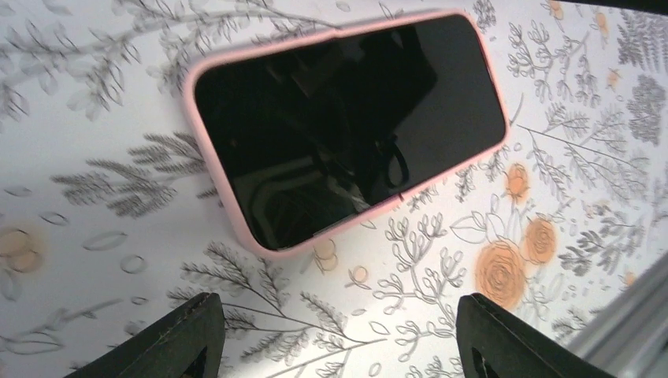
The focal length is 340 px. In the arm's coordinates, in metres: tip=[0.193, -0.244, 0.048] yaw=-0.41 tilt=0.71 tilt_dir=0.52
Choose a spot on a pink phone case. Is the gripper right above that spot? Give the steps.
Pink phone case: pixel (219, 172)
Where the gripper would land: (291, 287)
Gap right in the picture: about -0.029 m
Gap up in the picture: about 0.042 m
Picture right, in the arm's axes = (cos(yaw), sin(yaw)) = (cos(-0.41), sin(-0.41)) = (0.917, -0.399)
Picture up, in the arm's axes = (-sin(yaw), cos(yaw)) = (0.399, 0.917)
Move = gap right * picture right + gap up * picture up = -0.029 * (0.917, -0.399) + 0.042 * (0.399, 0.917) = (-0.010, 0.050) m
Target = tip + move = (0.193, -0.244) + (-0.010, 0.050) = (0.183, -0.194) m
Length of the move = sqrt((-0.010)^2 + 0.050^2) = 0.051 m
Lined up (within 0.02 m)? 0.051 >= 0.02, so no
